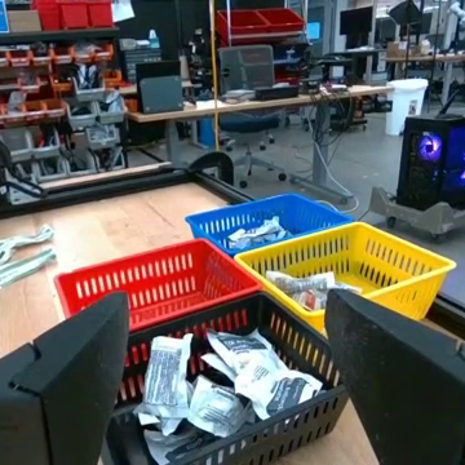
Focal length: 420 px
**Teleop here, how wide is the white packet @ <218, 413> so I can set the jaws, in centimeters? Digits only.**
3.4

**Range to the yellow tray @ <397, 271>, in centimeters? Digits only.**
38.8

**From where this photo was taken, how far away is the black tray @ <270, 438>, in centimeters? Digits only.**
23.8

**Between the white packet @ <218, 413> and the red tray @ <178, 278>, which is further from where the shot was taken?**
red tray

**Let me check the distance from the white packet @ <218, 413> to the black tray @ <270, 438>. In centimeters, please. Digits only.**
3.3

